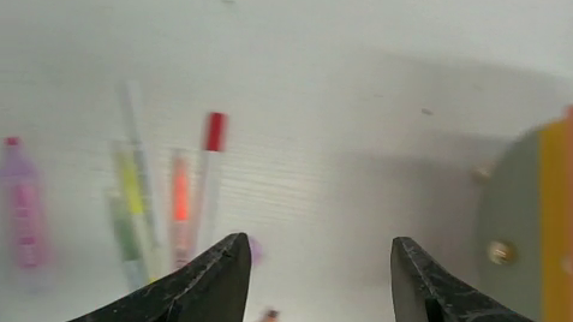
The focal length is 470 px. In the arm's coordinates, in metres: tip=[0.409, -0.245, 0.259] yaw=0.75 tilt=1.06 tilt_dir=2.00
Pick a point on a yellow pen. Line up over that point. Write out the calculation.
Yellow pen: pixel (121, 151)
Spot straight below the gripper: (176, 239)
Gap right in the image ~ -0.040 m
Gap up in the image ~ 0.062 m
Image right, in the arm's axes = (cos(yaw), sin(yaw)) = (cos(0.75), sin(0.75)) = (0.732, 0.682)
Image up, in the arm's axes = (-sin(yaw), cos(yaw)) = (-0.682, 0.732)
Move = gap right * image right + gap up * image up = -0.040 * (0.732, 0.682) + 0.062 * (-0.682, 0.732) = (-0.072, 0.018) m
Target = tip + move = (0.409, -0.245) + (-0.072, 0.018) = (0.337, -0.227) m
Length of the move = sqrt((-0.072)**2 + 0.018**2) = 0.074 m
Lined up to begin with (within 0.02 m)? 0.074 >= 0.02, so no
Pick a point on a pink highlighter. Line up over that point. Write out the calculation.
Pink highlighter: pixel (17, 173)
Spot straight below the gripper: (176, 239)
Gap right in the image ~ -0.103 m
Gap up in the image ~ 0.043 m
Image right, in the arm's axes = (cos(yaw), sin(yaw)) = (cos(0.75), sin(0.75)) = (0.732, 0.682)
Image up, in the arm's axes = (-sin(yaw), cos(yaw)) = (-0.682, 0.732)
Move = gap right * image right + gap up * image up = -0.103 * (0.732, 0.682) + 0.043 * (-0.682, 0.732) = (-0.105, -0.039) m
Target = tip + move = (0.409, -0.245) + (-0.105, -0.039) = (0.304, -0.284) m
Length of the move = sqrt((-0.105)**2 + (-0.039)**2) = 0.112 m
Lined up to begin with (within 0.02 m)? 0.112 >= 0.02, so no
